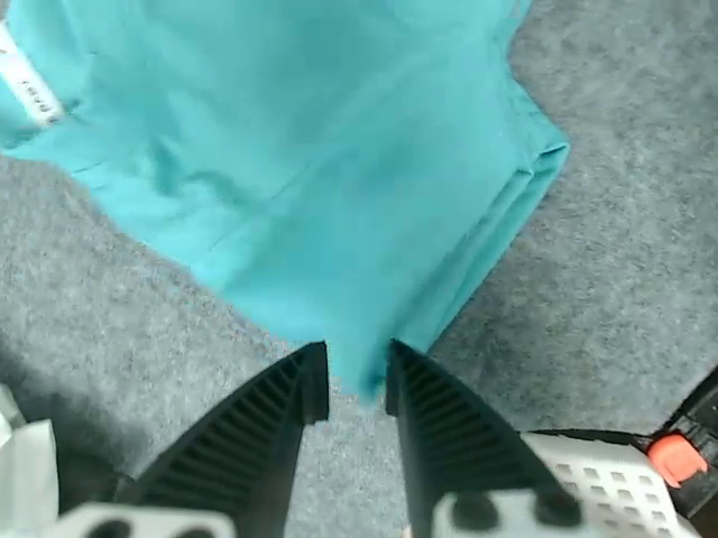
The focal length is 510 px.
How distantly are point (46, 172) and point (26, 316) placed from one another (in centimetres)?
7.0

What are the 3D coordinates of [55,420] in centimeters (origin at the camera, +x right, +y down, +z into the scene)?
(-14.8, 7.4, 25.0)

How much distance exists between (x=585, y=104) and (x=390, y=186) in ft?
0.261

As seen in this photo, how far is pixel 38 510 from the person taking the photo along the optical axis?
0.672ft

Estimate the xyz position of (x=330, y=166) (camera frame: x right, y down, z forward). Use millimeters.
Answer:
(-10, -40, 195)

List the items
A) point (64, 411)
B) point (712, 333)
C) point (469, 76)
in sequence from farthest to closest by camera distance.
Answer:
point (64, 411)
point (712, 333)
point (469, 76)

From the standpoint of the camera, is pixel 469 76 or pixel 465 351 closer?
pixel 469 76

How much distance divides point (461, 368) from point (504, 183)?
0.273 ft

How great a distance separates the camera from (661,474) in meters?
0.207

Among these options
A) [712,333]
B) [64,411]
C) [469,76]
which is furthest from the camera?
[64,411]

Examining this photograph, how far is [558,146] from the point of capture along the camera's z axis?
0.191 meters

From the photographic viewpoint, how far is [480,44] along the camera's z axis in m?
0.182

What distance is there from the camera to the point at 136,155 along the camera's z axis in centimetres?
19.9

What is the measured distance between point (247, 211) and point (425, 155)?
7.3cm

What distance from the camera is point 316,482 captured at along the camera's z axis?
240mm

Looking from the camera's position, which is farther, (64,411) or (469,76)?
(64,411)

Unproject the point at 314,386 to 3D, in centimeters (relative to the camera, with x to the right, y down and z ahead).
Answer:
(-1.0, 2.8, 12.2)

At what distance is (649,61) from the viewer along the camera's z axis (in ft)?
0.613

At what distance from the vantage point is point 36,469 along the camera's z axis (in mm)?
225

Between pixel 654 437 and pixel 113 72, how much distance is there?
0.266 meters

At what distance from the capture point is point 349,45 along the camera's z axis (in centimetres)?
18.6

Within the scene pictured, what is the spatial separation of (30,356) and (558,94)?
0.261 m

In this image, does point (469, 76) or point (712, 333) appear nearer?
point (469, 76)
